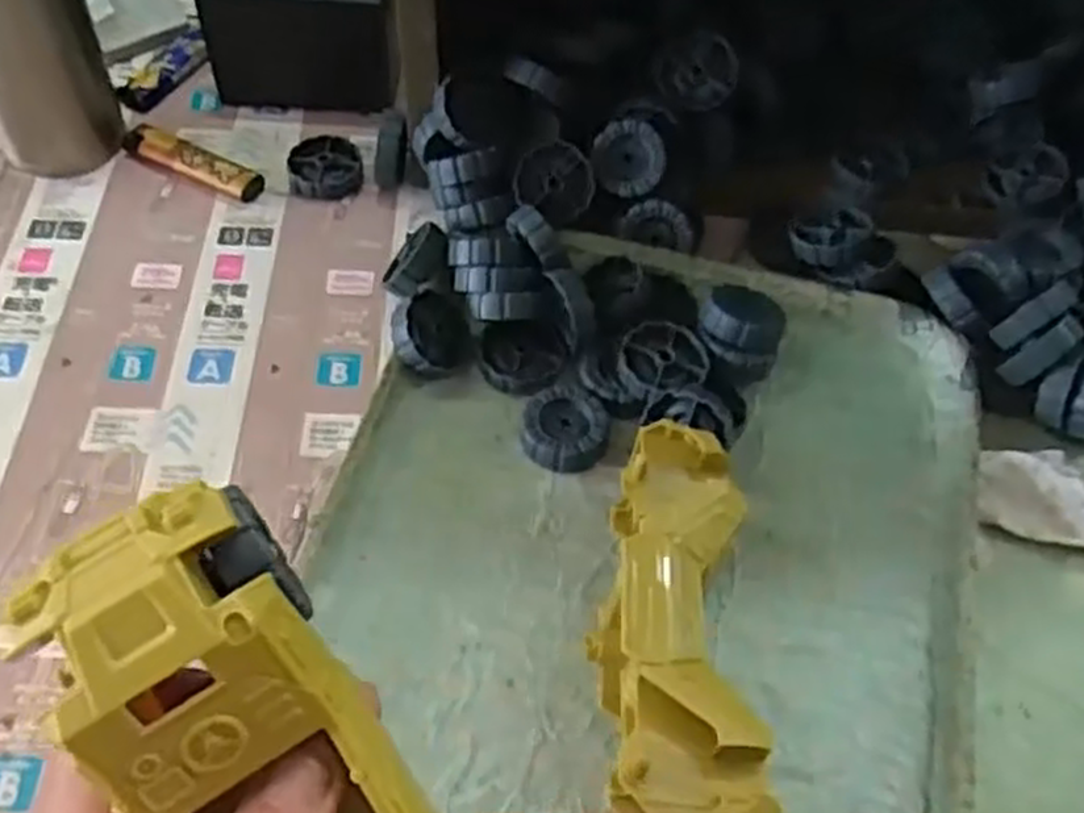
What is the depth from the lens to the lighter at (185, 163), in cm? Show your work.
Edges: (126, 133), (263, 192)
True span across the line of sight ~ 7.9 cm
Apparent span = sqrt((263 - 126)**2 + (192 - 133)**2) = 149 px
Focal length ~ 1020 px
Distance from the camera = focal length * true span / apparent span = 1020 * 7.9 / 149 = 54.1 cm
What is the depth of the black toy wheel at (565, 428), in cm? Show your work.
Edges: (520, 429), (610, 429)
True span across the line of sight ~ 4.0 cm
Apparent span = 610 - 520 = 90 px
Distance from the camera = focal length * true span / apparent span = 1020 * 4.0 / 90 = 45.3 cm
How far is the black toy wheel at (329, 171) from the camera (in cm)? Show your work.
Edges: (286, 166), (363, 166)
True span across the line of sight ~ 4.1 cm
Apparent span = 363 - 286 = 77 px
Distance from the camera = focal length * true span / apparent span = 1020 * 4.1 / 77 = 54.3 cm
